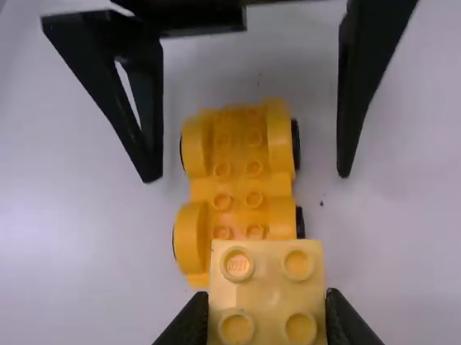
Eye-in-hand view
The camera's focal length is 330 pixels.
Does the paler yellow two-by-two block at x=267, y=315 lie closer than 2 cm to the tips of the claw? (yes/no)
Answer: yes
